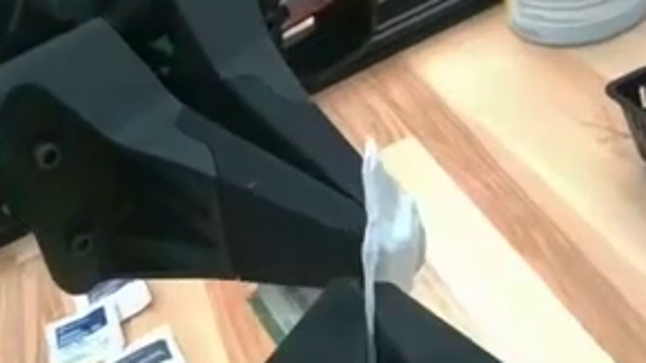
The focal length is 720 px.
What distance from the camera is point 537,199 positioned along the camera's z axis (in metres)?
0.439

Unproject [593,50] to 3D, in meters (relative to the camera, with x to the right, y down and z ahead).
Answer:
(0.194, -0.094, 0.528)

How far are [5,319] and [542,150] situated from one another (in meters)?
0.386

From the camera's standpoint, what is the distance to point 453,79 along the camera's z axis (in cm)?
55.5

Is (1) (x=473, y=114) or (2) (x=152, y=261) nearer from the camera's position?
(2) (x=152, y=261)

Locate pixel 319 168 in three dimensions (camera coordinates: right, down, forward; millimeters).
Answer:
(-1, -2, 137)

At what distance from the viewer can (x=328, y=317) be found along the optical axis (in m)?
0.091

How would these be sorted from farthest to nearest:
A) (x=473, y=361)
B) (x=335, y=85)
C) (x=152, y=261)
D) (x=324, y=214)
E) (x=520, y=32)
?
1. (x=335, y=85)
2. (x=520, y=32)
3. (x=152, y=261)
4. (x=324, y=214)
5. (x=473, y=361)

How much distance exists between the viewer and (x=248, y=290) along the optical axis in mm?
454

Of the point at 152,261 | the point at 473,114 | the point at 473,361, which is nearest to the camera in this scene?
the point at 473,361

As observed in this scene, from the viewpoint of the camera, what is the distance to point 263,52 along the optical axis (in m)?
0.156

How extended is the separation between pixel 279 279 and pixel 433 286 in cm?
28.3

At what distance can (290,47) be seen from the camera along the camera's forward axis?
0.731ft

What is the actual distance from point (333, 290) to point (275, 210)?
0.032 meters

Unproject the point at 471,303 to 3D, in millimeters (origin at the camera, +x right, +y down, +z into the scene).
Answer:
(80, 67, 396)

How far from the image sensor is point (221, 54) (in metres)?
0.152

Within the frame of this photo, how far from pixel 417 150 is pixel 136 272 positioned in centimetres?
36.2

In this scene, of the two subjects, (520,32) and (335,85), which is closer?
(520,32)

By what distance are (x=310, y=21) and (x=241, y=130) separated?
0.081m

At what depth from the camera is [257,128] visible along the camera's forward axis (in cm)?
14.6

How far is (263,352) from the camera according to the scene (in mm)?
416

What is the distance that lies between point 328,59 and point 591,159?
273 mm

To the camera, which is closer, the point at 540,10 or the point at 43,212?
the point at 43,212
